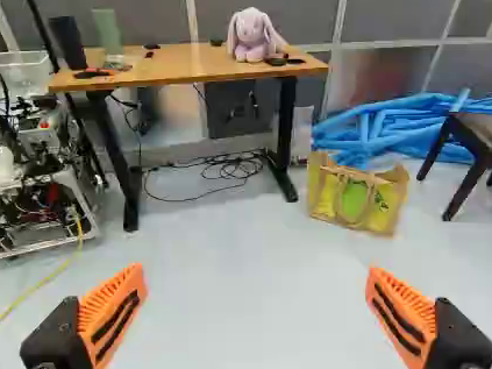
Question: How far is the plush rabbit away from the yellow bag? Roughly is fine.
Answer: about 863 millimeters

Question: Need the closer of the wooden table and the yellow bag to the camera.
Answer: the wooden table

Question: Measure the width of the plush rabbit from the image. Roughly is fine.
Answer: about 209 millimeters

